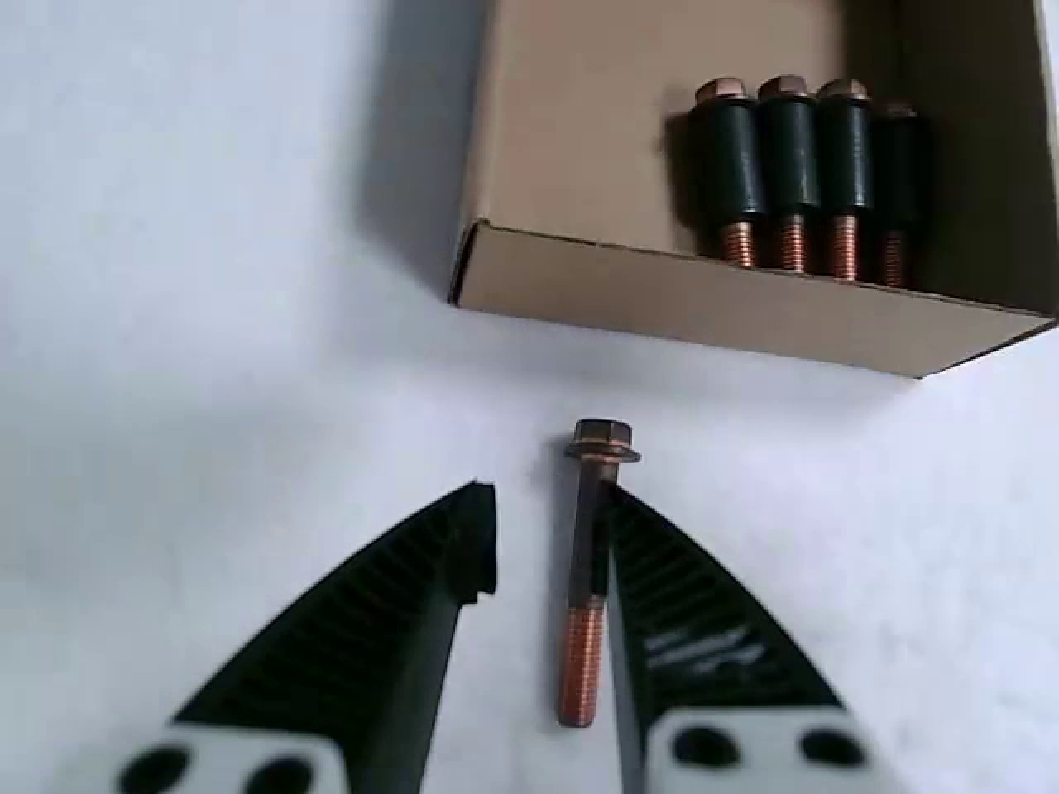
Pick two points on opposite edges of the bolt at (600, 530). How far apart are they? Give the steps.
Real span ≈ 7.5 cm
Edge pixels: (594, 716), (604, 420)
Apparent span = √((604 - 594)² + (716 - 420)²) = 296 px
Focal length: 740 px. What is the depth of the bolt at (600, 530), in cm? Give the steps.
Depth = focal length · real span / apparent span = 740 · 7.5 / 296 = 18.8 cm
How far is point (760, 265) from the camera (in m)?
0.235
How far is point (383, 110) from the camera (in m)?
0.232
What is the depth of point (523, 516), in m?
0.204
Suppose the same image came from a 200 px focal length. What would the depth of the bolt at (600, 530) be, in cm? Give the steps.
Depth = focal length · real span / apparent span = 200 · 7.5 / 296 = 5.1 cm
